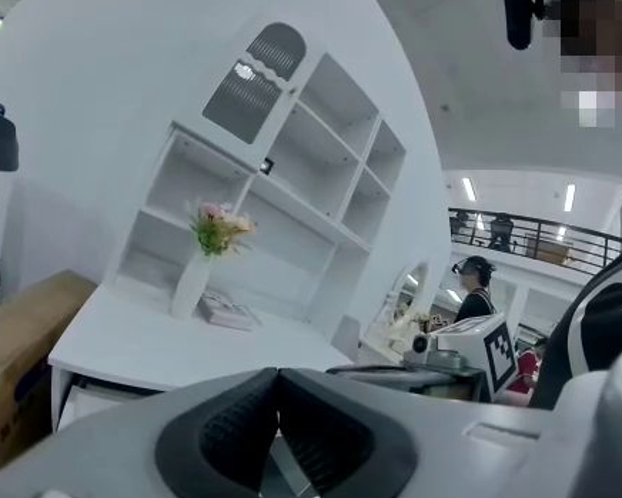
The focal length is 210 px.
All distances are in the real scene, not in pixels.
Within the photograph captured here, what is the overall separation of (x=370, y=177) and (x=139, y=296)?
43.79 inches

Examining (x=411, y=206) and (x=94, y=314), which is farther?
(x=411, y=206)

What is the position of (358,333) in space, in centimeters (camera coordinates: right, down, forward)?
(38.1, 64.4, 158.9)

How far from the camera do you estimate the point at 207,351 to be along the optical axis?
1.505ft

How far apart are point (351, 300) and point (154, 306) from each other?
0.918m

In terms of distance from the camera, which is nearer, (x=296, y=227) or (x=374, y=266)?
(x=296, y=227)

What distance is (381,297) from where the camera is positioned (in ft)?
5.806

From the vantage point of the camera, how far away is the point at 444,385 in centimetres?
15.5

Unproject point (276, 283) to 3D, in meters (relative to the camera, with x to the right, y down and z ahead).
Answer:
(-0.186, 0.184, 1.129)

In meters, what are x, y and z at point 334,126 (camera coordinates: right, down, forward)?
(0.148, -0.706, 1.169)

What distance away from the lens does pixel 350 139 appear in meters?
1.117

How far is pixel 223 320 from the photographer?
0.655 meters

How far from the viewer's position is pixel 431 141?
1.938 meters

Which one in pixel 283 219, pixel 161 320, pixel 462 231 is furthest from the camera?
pixel 462 231

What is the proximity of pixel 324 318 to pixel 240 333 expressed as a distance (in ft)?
1.993

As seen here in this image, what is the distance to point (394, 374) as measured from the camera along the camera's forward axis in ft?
0.511

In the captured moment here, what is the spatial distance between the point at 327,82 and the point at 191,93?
0.720 meters

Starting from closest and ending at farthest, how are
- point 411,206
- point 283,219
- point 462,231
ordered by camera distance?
point 283,219 < point 411,206 < point 462,231

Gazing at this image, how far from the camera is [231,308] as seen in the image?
0.768m

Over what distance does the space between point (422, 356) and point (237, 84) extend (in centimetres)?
85.2

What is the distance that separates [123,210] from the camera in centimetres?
65.5

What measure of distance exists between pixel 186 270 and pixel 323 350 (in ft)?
2.273

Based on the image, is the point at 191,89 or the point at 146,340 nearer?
the point at 146,340
